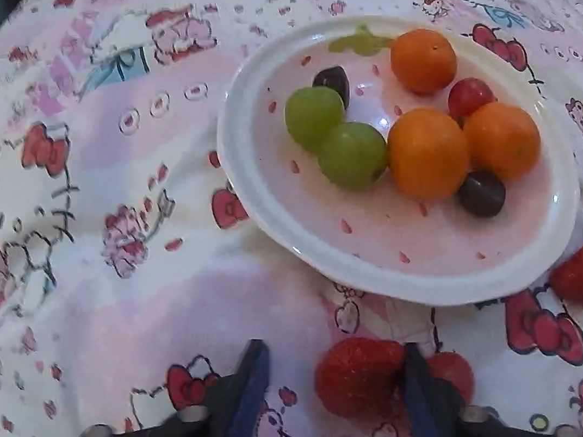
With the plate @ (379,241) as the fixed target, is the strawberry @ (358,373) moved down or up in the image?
up

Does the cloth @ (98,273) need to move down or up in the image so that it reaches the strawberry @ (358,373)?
down

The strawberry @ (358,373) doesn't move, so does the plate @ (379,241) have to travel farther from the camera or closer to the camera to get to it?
closer

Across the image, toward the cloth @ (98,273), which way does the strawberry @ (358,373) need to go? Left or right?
left

